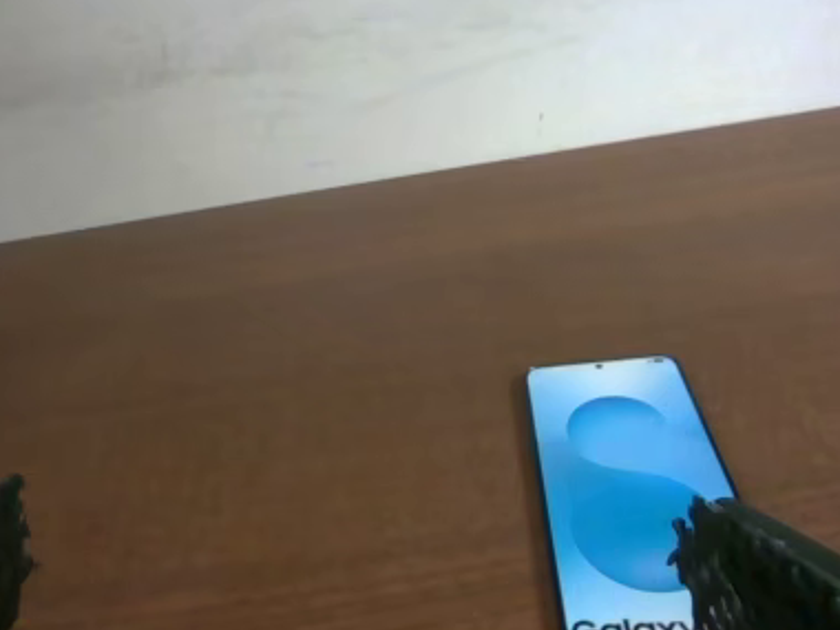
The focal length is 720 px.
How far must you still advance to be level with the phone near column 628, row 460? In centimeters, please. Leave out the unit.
17.4
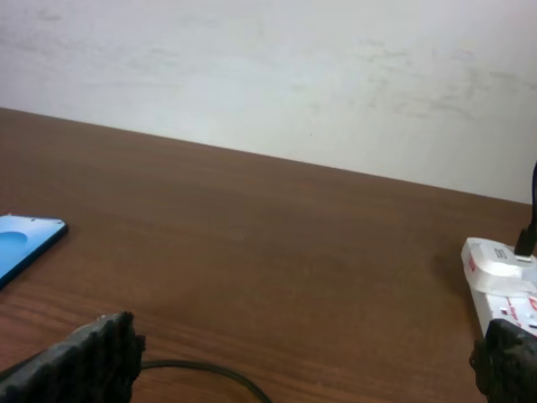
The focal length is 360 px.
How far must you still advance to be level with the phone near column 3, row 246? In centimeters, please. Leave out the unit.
22.0
